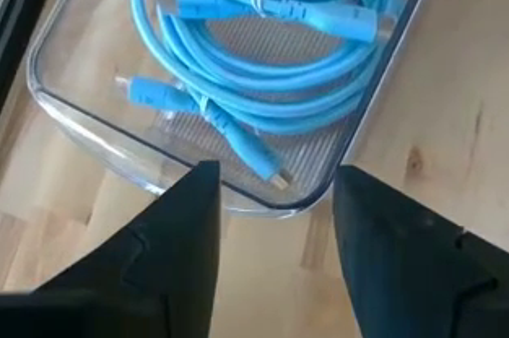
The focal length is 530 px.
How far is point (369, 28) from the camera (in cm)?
24.5
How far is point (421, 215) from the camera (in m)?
0.081
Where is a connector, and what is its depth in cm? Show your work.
Position in the image: (186, 2)
Endpoints: (158, 2), (238, 2)
Span in pixels = 238 - 158 = 80 px
True span ≈ 4.2 cm
Depth = focal length * true span / span in pixels = 530 * 4.2 / 80 = 27.8 cm
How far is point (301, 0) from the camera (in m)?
0.252
